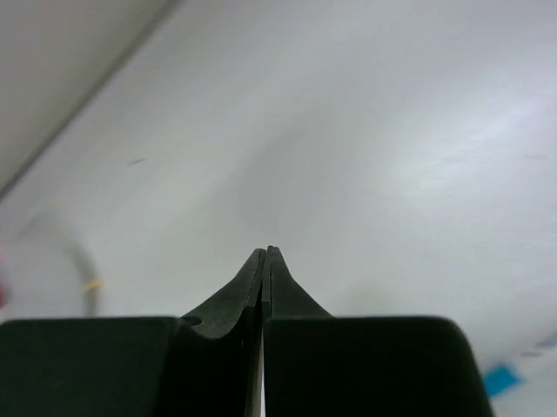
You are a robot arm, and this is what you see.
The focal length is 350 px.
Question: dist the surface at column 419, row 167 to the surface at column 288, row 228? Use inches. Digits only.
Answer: 4.3

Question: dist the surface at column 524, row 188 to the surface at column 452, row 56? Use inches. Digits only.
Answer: 4.0

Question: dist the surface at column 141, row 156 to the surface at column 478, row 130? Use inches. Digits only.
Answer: 12.3

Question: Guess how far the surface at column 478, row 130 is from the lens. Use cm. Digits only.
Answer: 22.1

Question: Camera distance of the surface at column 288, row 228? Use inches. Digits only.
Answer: 11.0

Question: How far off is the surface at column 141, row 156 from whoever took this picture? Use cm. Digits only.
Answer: 36.6

